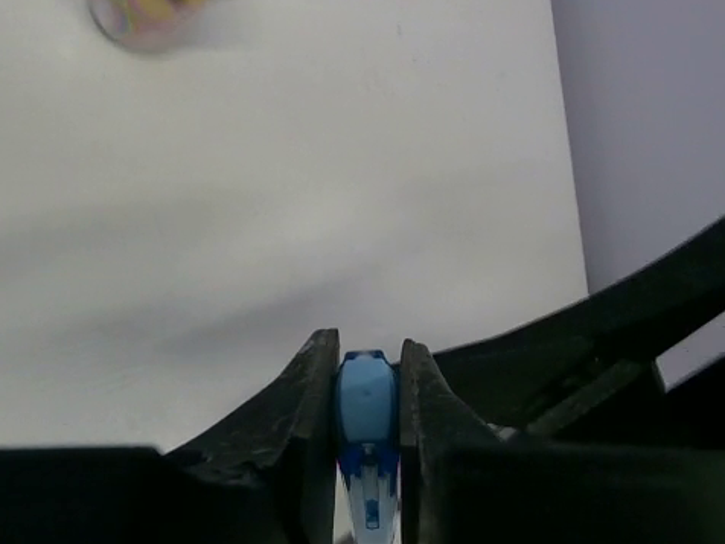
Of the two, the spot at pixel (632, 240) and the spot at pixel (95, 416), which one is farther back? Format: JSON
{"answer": "spot at pixel (632, 240)"}

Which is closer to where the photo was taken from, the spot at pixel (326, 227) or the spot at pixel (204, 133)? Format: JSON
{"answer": "spot at pixel (204, 133)"}

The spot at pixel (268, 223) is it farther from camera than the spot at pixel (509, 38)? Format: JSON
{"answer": false}

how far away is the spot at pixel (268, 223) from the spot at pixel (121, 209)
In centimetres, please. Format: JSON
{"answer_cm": 9.7}

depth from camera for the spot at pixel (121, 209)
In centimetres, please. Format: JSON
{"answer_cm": 33.6}

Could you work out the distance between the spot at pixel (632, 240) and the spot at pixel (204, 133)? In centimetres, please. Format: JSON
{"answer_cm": 54.4}

